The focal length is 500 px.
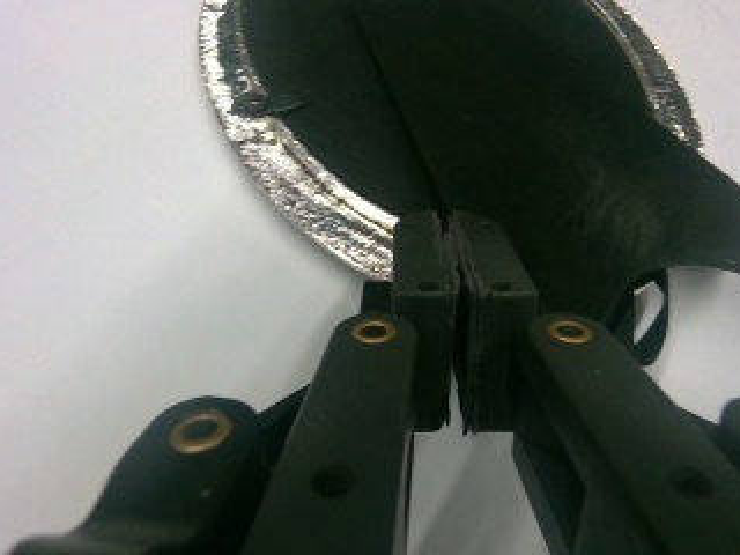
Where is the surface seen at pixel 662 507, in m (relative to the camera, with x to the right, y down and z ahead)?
(0.027, 0.021, 0.043)

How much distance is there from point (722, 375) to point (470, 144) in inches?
3.10

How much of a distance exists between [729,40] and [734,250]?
10.1 cm

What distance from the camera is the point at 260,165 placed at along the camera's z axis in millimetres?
138

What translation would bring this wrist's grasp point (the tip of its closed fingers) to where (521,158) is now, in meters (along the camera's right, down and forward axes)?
(0.021, -0.023, 0.007)

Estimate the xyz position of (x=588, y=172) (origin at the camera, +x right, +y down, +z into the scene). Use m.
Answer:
(0.048, -0.023, 0.107)

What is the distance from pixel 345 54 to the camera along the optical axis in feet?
0.493

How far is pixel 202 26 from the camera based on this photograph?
0.542 ft

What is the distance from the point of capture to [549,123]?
11.9 centimetres

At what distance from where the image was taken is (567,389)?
59 mm

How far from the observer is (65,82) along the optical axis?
160 mm

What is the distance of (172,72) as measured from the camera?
15.9 cm

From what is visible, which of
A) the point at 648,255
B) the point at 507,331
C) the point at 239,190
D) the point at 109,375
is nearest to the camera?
the point at 507,331

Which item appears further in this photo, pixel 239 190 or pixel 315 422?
pixel 239 190

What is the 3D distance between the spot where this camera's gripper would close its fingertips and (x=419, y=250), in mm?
20

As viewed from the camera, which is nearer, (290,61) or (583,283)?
(583,283)

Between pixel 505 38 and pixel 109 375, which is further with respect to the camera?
pixel 505 38

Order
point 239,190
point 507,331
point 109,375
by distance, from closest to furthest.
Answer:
point 507,331 → point 109,375 → point 239,190

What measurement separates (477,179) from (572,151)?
2.3 centimetres

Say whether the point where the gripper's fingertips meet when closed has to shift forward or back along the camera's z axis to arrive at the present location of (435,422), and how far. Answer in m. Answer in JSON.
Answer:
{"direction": "back", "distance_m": 0.028}

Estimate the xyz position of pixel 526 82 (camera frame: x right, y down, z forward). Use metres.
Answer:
(0.042, -0.052, 0.131)

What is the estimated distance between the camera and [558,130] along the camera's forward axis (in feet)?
0.385

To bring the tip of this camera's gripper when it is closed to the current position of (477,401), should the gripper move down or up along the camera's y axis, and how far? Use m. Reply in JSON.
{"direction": "down", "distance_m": 0.024}

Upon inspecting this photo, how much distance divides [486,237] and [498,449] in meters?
0.045

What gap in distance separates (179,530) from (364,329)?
0.113 ft

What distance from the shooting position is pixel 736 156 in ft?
0.438

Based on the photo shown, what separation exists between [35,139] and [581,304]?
6.02 inches
